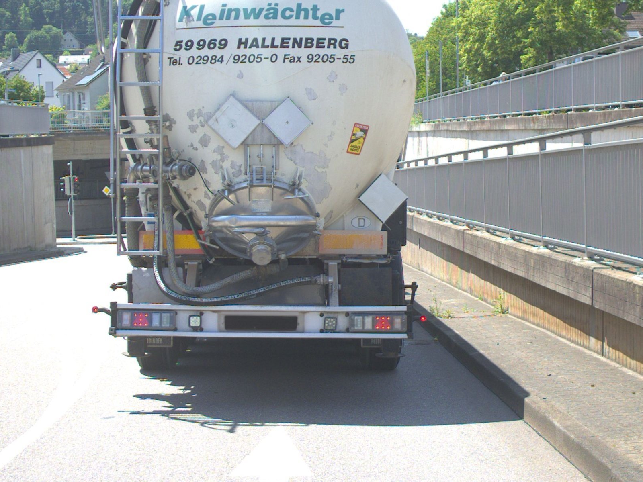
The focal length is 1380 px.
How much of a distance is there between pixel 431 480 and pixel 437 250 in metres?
22.3

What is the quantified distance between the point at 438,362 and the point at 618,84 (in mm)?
16052

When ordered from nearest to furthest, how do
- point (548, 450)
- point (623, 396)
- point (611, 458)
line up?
point (611, 458) → point (548, 450) → point (623, 396)

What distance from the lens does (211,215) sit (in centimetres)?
1081

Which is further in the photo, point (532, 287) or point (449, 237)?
point (449, 237)

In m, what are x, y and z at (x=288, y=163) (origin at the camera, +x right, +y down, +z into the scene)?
(-0.25, -0.58, 10.43)

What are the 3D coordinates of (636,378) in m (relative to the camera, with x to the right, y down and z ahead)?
(2.55, 1.11, 11.16)

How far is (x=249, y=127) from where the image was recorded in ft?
34.0

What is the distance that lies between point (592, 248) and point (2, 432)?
651 centimetres

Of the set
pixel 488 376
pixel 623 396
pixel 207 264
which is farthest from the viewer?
pixel 488 376

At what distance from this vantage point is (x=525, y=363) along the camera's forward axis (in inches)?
498

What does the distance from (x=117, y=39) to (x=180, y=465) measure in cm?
376

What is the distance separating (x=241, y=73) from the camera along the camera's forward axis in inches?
411

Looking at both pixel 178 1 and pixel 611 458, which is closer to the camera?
pixel 611 458

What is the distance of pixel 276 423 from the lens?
10.1 m

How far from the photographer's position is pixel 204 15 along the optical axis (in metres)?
10.5

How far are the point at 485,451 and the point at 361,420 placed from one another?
157 centimetres

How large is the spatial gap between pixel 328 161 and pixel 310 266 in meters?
2.92

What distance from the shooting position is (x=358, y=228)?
11239mm

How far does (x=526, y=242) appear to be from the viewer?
18.1 meters

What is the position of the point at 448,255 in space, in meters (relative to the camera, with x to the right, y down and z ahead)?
(2.55, 0.28, 27.68)

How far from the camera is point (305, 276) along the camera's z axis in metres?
11.2

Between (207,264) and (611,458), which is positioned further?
(207,264)
